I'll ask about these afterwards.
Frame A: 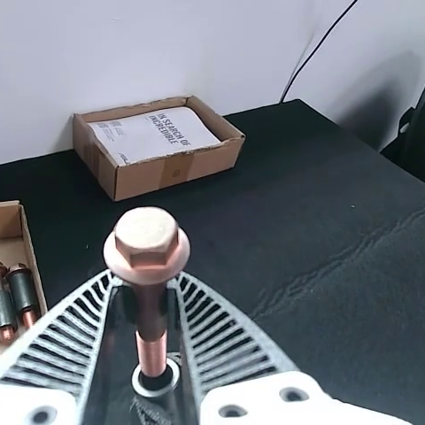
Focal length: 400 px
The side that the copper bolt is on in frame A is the left.
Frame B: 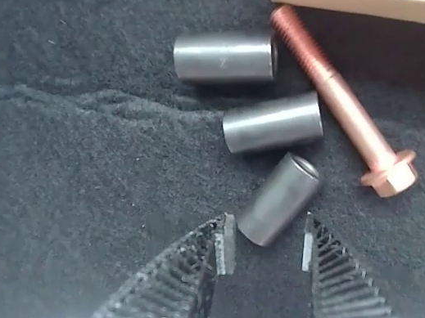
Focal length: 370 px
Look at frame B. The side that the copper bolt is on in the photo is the right.
